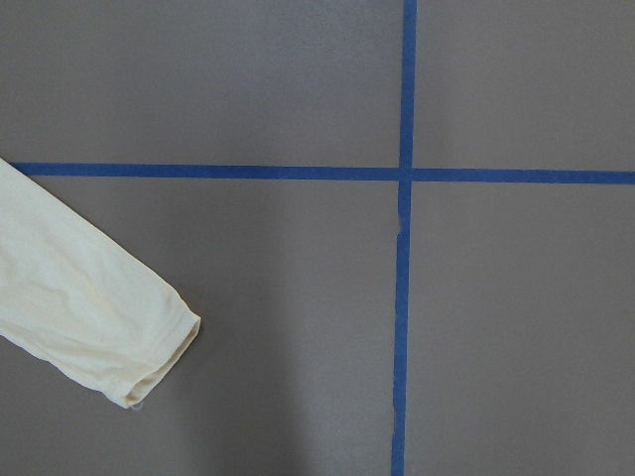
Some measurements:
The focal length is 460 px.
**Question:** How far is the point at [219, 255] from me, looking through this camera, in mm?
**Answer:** Roughly 356 millimeters from the viewpoint.

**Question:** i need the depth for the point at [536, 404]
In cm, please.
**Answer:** 35.6 centimeters or so.

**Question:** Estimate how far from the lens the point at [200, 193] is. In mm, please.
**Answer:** Its depth is about 354 millimeters.

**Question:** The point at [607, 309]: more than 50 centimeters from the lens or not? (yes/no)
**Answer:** no

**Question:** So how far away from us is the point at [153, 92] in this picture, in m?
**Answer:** That's 0.351 meters.

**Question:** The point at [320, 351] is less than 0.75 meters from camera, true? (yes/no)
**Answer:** yes

